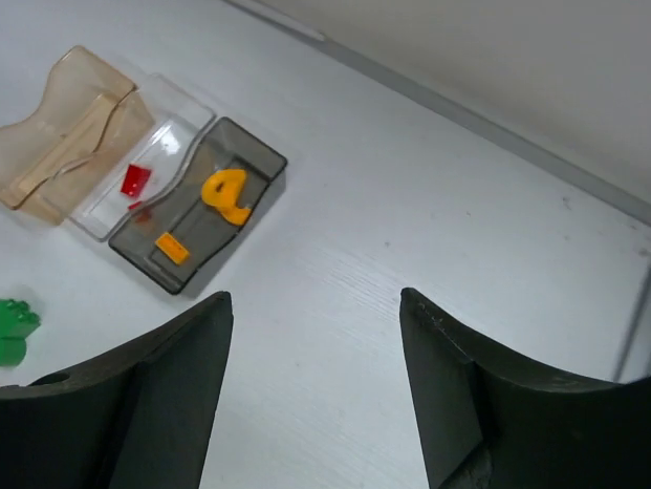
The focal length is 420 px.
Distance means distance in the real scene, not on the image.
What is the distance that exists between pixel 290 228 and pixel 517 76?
278 mm

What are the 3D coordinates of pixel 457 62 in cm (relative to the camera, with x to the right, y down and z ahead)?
(14.2, -19.6, 44.2)

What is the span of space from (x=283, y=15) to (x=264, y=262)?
12.60 inches

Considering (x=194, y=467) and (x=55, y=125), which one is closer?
(x=194, y=467)

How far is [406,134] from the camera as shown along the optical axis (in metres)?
0.475

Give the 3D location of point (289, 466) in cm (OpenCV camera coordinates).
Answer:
(-3.3, 20.6, 38.2)

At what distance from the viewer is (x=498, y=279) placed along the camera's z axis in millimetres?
437

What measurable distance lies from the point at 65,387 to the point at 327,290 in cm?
36.3

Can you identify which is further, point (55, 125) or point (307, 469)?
point (55, 125)

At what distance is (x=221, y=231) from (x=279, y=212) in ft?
0.208

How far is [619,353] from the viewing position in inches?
16.67

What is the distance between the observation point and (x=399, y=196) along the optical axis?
455mm

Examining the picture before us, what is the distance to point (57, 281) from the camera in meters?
0.414

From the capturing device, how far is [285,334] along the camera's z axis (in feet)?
1.352

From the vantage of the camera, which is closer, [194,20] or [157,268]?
[157,268]

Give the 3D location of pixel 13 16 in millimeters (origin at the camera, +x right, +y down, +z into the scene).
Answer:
(-368, -268, 488)

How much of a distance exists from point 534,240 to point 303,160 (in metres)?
0.269

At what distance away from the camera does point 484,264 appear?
440 mm

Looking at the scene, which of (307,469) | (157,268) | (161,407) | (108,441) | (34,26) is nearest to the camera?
(108,441)

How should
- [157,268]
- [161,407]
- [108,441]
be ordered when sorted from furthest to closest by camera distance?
[157,268], [161,407], [108,441]

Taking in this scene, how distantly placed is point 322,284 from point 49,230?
0.287 meters

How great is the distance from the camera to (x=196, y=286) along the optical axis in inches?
16.51

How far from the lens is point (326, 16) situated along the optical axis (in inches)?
19.45
